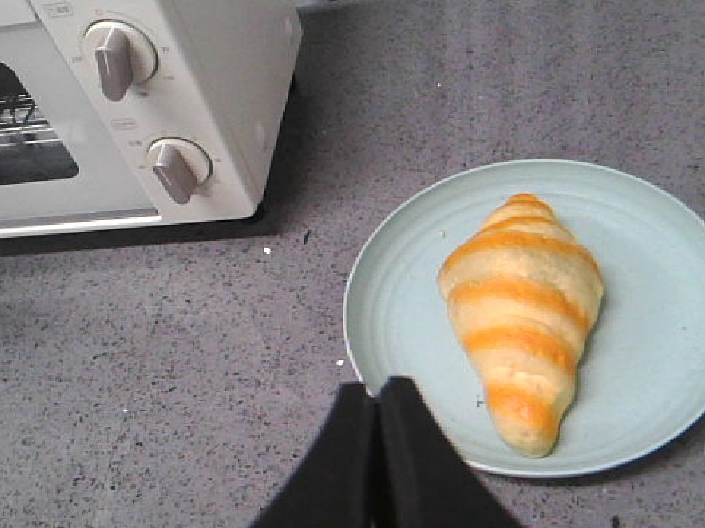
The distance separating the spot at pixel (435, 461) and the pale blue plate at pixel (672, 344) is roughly 31 cm.
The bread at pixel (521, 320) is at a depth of 34 cm.
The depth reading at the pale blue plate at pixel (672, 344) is 36 cm.
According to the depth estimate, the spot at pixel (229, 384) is 41 cm from the camera.
